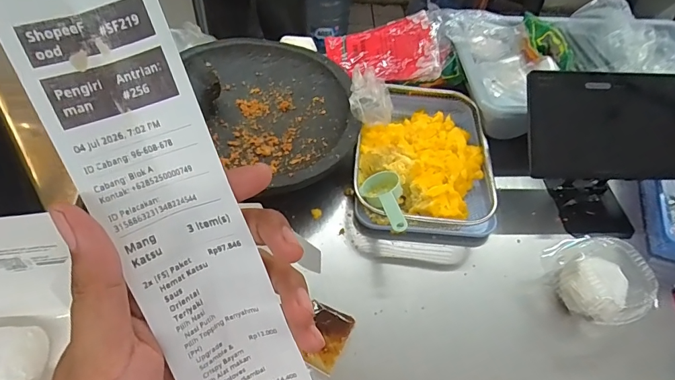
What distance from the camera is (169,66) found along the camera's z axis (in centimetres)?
15.8

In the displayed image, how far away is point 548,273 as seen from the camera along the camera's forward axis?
1.912 feet

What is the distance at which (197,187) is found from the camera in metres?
0.171

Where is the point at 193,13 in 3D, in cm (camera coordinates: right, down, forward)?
(-56.5, -68.3, 161.4)

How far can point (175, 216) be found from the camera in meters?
0.173

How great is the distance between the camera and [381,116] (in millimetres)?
689

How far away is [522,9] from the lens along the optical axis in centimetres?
206.4

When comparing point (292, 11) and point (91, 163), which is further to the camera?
point (292, 11)

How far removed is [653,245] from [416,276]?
0.374 m

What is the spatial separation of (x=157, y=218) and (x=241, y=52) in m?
0.632

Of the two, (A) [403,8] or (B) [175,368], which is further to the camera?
(A) [403,8]

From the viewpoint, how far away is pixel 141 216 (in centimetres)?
16.5

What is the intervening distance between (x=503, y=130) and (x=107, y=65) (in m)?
0.703

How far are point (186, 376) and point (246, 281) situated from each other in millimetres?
48

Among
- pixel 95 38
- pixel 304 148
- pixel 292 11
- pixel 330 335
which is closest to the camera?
pixel 95 38

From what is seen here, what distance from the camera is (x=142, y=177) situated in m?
0.165

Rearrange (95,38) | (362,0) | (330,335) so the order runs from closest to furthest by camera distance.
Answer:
(95,38) → (330,335) → (362,0)

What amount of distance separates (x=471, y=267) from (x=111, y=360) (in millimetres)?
541

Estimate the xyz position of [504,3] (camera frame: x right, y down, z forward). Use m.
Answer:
(0.827, -0.927, 2.126)

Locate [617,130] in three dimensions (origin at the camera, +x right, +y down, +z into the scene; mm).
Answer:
(439, -93, 668)

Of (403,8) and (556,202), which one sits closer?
(556,202)

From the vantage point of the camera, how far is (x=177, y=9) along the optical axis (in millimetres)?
1592

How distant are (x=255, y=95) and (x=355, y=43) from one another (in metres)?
0.245
